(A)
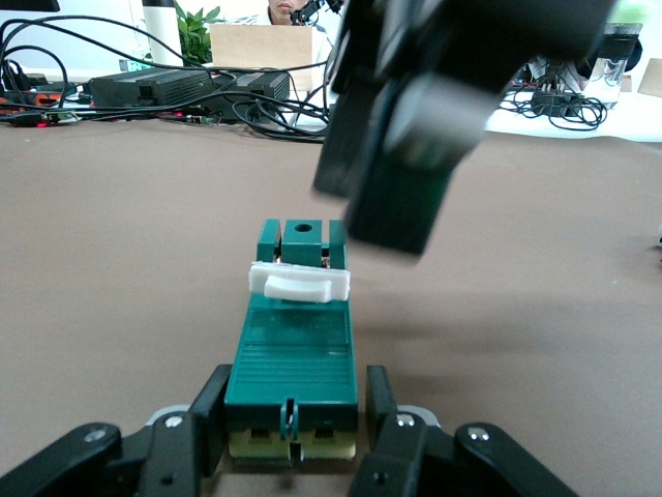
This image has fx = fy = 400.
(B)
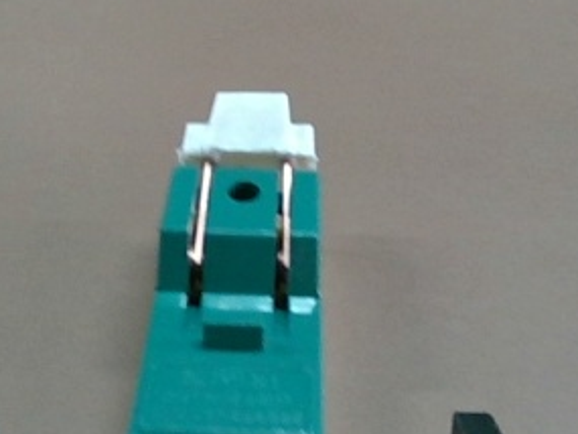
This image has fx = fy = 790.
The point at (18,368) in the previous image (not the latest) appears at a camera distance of 17.7 cm.
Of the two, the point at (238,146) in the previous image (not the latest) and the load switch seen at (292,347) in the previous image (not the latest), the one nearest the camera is the load switch seen at (292,347) in the previous image (not the latest).
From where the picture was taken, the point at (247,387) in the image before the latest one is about 13.3 cm away.
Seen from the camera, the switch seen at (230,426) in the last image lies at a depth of 17.6 cm.
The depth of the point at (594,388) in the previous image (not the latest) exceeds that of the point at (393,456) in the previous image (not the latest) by 7.8 cm.
